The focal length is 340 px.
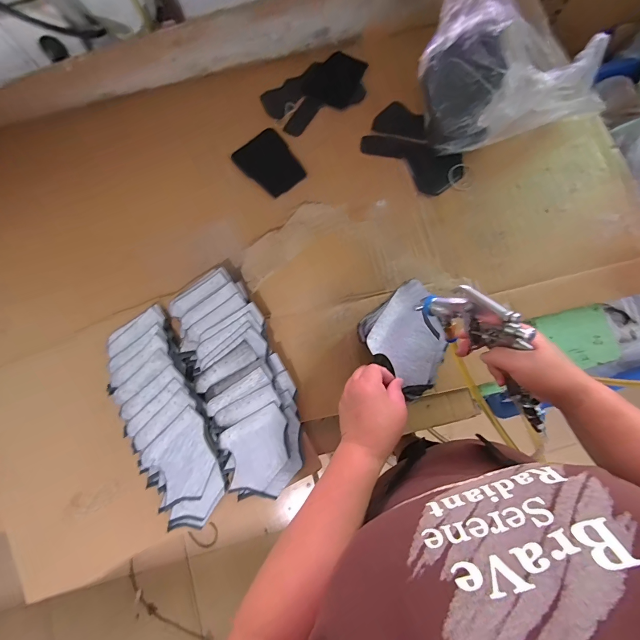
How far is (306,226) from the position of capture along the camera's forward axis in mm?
599

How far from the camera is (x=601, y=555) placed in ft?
0.637

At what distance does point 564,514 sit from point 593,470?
5.6 centimetres

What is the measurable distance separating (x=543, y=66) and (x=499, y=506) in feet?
2.224

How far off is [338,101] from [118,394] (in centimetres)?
64.6

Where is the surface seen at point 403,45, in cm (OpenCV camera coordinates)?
(16.5, -54.3, 67.7)

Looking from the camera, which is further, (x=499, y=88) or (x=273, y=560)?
(x=499, y=88)

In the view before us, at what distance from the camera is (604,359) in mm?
562

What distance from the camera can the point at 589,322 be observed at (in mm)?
571

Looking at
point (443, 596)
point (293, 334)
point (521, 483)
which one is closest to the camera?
point (443, 596)

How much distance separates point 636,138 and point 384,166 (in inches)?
21.88

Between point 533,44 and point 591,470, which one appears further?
point 533,44

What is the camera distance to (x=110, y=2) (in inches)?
23.18

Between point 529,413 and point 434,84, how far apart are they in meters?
0.484

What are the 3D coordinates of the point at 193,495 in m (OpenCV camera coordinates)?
(-0.194, 0.269, 0.525)

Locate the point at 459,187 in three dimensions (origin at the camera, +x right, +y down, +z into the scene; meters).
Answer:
(0.248, -0.236, 0.608)

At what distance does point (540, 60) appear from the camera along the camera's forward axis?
0.555m

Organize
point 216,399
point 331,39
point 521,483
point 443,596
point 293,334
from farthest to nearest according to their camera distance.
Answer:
1. point 331,39
2. point 293,334
3. point 216,399
4. point 521,483
5. point 443,596

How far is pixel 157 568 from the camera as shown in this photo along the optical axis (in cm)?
120.4

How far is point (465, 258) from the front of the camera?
591 millimetres

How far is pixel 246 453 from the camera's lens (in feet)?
1.716

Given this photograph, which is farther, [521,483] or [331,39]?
[331,39]

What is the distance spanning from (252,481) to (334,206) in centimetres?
47.0
